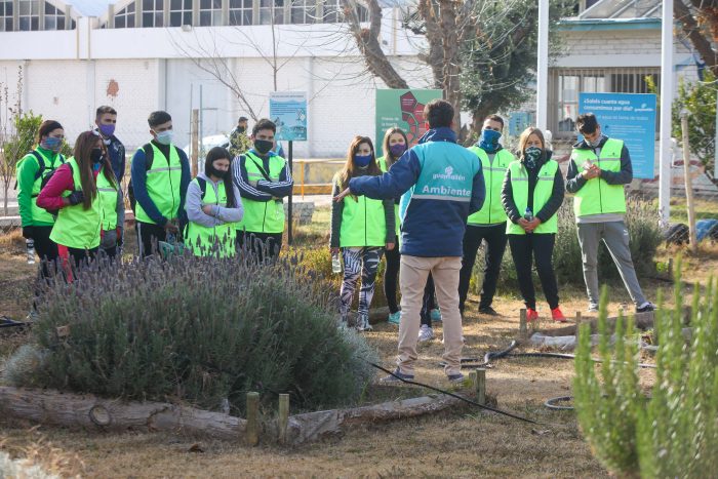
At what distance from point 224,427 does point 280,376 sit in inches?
43.6

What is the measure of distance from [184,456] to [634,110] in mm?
17956

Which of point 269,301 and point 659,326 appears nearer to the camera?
point 659,326

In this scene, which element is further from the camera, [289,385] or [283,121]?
[283,121]

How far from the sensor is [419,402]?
11579mm

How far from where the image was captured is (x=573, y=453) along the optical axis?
1039cm

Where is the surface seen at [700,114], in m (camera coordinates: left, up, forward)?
(-5.88, 2.16, 33.82)

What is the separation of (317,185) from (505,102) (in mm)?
7033

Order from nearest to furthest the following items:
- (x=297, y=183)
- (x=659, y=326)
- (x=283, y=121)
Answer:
(x=659, y=326) → (x=283, y=121) → (x=297, y=183)

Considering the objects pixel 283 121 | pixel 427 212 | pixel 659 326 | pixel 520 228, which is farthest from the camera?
pixel 283 121

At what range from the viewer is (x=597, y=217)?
744 inches

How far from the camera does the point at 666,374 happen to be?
6766 millimetres

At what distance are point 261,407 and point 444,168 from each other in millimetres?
2877

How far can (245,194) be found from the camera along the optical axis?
17.2 m

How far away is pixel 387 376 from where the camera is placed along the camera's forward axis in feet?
44.4

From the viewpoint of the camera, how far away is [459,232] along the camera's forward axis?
1334cm

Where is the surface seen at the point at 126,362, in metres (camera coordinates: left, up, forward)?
(1.23, -0.65, 10.40)

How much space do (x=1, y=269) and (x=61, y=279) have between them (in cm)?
1205

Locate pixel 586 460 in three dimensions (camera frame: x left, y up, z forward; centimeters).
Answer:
(-118, -114, 1017)

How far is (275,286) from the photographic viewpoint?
12.0 m

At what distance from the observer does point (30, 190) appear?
54.6 ft

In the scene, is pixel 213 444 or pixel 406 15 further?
pixel 406 15

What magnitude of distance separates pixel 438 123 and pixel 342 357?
2.21m
